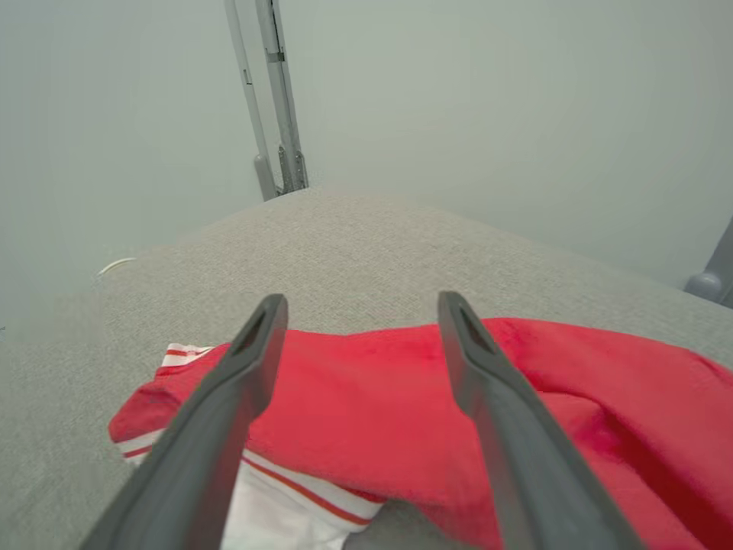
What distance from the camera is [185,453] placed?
0.062 metres

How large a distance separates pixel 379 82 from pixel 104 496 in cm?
76.7

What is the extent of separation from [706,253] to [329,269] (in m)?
0.522

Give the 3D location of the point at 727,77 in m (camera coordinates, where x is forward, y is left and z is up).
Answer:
(0.426, -0.412, 0.225)

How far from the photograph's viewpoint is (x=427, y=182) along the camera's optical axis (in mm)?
776

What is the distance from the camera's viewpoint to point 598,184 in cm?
56.9

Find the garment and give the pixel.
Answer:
(394,398)

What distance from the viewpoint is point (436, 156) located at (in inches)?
29.01

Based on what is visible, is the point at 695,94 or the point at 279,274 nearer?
the point at 279,274

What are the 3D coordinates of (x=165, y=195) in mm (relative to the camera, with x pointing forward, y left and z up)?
(939, 517, 203)

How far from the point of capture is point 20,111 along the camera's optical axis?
2.206 feet

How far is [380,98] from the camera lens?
76.2 centimetres

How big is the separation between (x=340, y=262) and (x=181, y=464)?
1.020ft

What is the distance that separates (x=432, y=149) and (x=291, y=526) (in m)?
0.680

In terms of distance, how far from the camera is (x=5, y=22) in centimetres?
60.7

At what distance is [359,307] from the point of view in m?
0.311

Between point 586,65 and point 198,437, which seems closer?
point 198,437

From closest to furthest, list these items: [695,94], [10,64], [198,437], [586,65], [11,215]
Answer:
[198,437], [695,94], [586,65], [10,64], [11,215]
